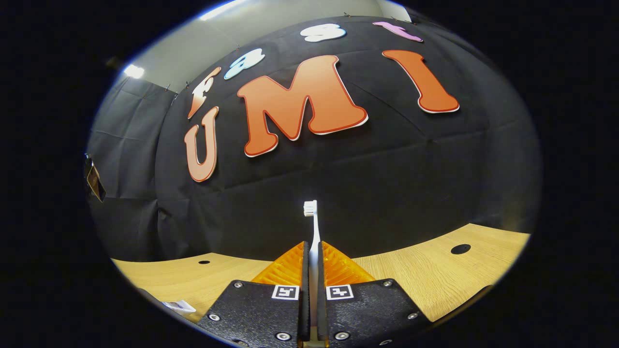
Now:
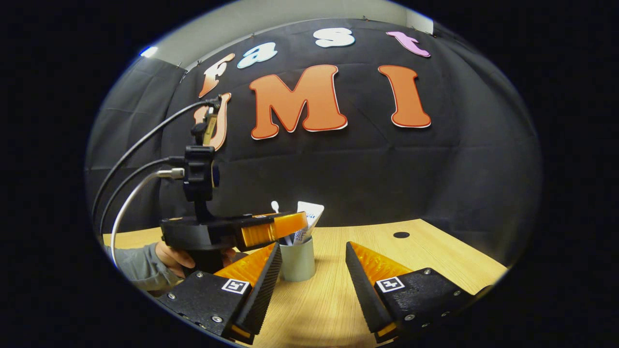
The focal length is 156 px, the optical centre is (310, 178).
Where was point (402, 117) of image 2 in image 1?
[429, 101]
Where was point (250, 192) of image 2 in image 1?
[255, 225]
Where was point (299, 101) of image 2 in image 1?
[299, 99]
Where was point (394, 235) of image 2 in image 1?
[452, 251]
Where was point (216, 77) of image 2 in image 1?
[204, 94]
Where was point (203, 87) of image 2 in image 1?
[191, 107]
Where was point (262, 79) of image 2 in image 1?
[250, 83]
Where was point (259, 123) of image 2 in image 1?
[253, 134]
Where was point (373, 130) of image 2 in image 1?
[402, 121]
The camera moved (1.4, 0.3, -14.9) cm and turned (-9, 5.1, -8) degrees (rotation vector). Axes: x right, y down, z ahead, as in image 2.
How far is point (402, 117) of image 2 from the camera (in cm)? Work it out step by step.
Match in image 1: (429, 101)
Lens distortion: too large to triangulate
Estimated depth ≈ 39.8 cm
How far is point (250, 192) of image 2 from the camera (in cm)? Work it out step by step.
Match in image 1: (255, 225)
Lens distortion: too large to triangulate
Estimated depth ≈ 57.6 cm
